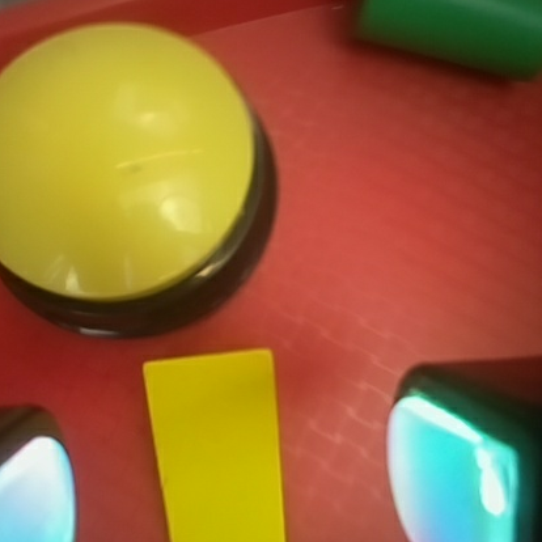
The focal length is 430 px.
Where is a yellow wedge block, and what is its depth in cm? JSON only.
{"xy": [215, 460], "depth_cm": 10.3}
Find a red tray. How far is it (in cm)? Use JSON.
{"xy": [389, 272], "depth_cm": 13.0}
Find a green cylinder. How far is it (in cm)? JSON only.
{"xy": [465, 17], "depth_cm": 12.0}
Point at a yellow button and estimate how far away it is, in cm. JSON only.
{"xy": [111, 160], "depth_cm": 9.8}
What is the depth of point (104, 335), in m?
0.119
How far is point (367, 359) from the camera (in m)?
0.125
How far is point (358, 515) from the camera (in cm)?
11.8
